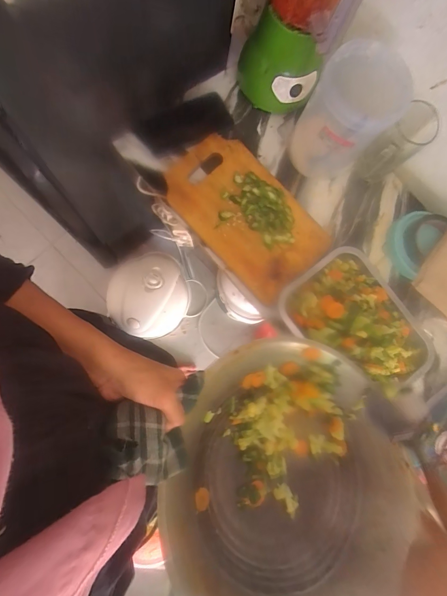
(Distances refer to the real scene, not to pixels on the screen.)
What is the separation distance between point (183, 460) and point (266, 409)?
0.172 meters

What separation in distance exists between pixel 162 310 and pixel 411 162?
746 millimetres

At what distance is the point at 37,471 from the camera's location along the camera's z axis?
0.586ft

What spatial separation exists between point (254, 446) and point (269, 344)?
161 millimetres

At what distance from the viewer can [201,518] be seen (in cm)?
38.3

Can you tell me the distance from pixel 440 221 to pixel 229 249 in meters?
0.378

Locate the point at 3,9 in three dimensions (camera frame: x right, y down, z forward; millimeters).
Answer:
(-220, -289, 306)

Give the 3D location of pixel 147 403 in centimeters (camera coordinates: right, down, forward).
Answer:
(-7.7, 10.7, 31.1)

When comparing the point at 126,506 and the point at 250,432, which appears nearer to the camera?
the point at 126,506

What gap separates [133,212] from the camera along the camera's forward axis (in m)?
0.962

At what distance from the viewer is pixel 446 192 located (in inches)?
21.26

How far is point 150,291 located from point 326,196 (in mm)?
611

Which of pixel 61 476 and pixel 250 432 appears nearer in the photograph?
pixel 61 476

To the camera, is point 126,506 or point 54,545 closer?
point 54,545

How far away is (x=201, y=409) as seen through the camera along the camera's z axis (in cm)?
40.4

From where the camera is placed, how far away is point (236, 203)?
52.8cm

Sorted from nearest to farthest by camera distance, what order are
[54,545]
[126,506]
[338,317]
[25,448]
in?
[54,545]
[25,448]
[126,506]
[338,317]

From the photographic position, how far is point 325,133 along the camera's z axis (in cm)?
46.1

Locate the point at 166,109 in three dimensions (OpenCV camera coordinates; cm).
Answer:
(-10.4, -34.1, 55.4)

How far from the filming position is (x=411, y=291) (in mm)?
547

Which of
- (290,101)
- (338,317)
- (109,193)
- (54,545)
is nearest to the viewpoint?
(54,545)

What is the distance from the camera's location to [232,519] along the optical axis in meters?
0.415

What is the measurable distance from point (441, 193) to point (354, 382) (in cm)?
37.5
